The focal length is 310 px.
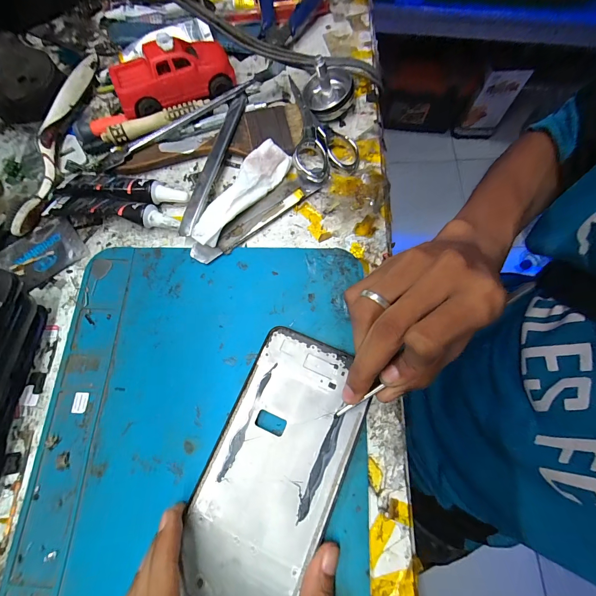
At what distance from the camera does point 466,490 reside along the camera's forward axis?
14.14 inches

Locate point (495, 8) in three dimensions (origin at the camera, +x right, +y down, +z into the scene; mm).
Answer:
(522, -764, 808)

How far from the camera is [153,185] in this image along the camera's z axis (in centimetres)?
22.6

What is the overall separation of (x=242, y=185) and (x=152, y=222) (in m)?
0.070

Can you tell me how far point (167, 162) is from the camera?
244 millimetres

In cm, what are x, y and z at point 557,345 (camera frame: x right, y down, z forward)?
(21.8, 4.0, 25.6)

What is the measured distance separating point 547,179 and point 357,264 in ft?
0.705

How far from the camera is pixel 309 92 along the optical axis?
252mm

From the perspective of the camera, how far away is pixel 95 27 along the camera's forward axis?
31.2 centimetres

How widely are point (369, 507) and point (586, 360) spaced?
0.676ft

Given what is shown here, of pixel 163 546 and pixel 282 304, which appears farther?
pixel 282 304

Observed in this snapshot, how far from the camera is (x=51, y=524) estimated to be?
6.89 inches

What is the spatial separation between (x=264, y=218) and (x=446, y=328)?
144 millimetres

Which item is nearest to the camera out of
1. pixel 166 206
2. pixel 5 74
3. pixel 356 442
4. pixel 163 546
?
pixel 163 546

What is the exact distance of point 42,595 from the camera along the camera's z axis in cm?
16.5

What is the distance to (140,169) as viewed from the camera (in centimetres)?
24.4

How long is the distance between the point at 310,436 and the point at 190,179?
19.9 centimetres

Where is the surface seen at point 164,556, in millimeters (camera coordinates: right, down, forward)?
(-60, 116, 137)

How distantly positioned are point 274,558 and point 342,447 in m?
0.065

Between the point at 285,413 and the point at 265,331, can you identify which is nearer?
the point at 285,413

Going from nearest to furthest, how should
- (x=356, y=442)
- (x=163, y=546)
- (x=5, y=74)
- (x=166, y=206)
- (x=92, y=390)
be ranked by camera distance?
(x=163, y=546) → (x=356, y=442) → (x=92, y=390) → (x=166, y=206) → (x=5, y=74)

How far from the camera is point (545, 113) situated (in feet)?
4.119

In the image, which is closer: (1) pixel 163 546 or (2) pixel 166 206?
(1) pixel 163 546
